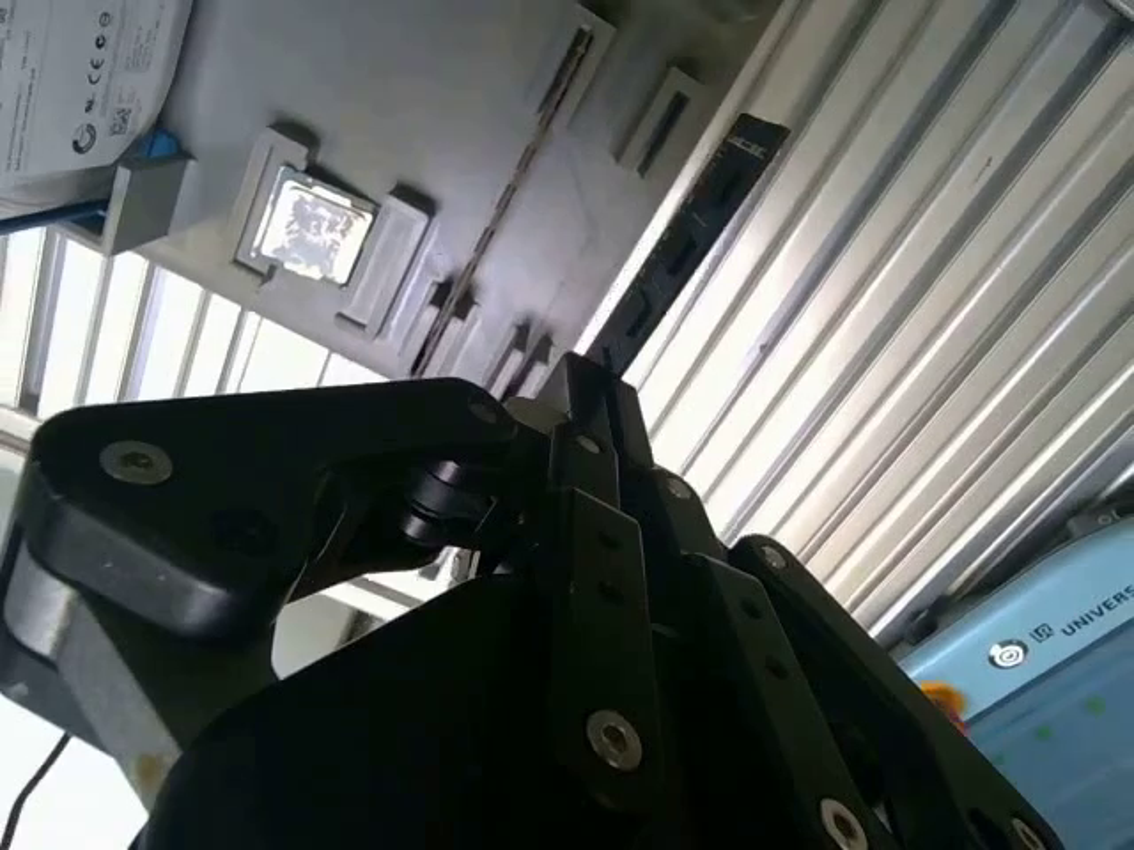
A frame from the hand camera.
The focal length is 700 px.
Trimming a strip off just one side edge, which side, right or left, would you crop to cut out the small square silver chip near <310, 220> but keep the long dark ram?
Left
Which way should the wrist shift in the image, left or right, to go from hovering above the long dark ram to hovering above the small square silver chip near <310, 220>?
Left
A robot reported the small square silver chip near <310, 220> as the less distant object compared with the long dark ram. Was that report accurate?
No
